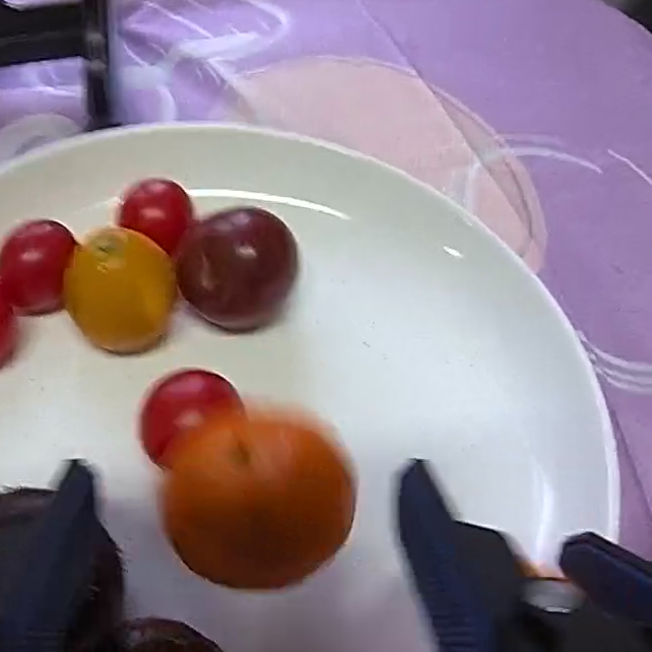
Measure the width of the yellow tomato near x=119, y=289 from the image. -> 3.7 cm
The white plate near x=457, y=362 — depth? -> 21.4 cm
